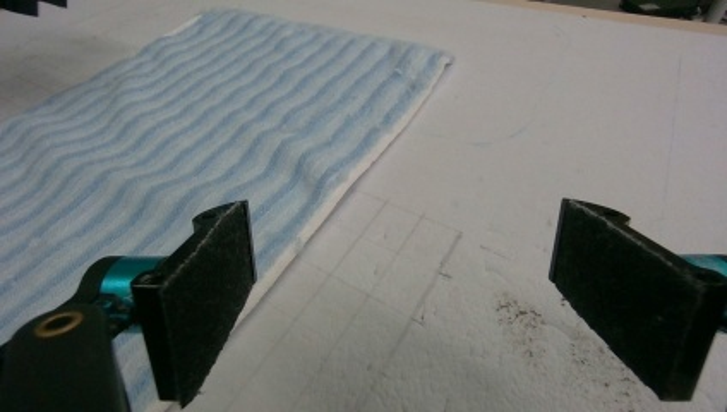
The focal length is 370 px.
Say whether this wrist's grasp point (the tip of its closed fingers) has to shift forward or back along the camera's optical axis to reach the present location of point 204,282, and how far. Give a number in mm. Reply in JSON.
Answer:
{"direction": "back", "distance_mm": 35}

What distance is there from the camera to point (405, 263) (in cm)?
16.1

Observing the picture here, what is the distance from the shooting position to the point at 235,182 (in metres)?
0.201

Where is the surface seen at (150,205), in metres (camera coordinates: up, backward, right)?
(0.001, -0.192, -0.110)

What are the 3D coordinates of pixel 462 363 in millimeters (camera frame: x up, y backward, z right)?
(-55, -131, 35)

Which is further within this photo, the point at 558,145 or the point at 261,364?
the point at 558,145

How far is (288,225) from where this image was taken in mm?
177

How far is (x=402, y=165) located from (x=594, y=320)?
133mm

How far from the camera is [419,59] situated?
0.893 feet

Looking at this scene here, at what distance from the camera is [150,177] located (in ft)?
0.679

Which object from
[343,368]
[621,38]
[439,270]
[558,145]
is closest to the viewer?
[343,368]

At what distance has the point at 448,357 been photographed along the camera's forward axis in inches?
5.24

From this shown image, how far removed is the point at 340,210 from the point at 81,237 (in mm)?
128

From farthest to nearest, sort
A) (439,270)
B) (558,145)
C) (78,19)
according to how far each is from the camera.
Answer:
1. (78,19)
2. (558,145)
3. (439,270)

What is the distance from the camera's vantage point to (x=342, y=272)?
0.527 feet

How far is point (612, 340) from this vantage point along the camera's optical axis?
77 millimetres

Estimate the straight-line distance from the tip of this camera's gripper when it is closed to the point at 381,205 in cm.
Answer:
7.3

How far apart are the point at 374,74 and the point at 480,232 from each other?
0.492ft

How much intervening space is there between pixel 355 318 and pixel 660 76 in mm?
255

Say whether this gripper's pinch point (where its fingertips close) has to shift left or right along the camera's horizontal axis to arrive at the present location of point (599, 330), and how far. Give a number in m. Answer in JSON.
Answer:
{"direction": "right", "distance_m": 0.043}

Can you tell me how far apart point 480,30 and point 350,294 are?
0.254 meters

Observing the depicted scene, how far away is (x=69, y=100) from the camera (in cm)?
27.8

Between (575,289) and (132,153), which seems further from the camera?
(132,153)

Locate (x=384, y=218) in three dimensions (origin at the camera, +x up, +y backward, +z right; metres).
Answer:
(-0.006, -0.178, 0.011)

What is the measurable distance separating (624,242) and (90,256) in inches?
8.14

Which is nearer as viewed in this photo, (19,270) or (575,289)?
(575,289)

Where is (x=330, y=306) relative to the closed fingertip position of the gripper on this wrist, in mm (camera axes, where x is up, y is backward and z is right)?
(-32, -38, -22)
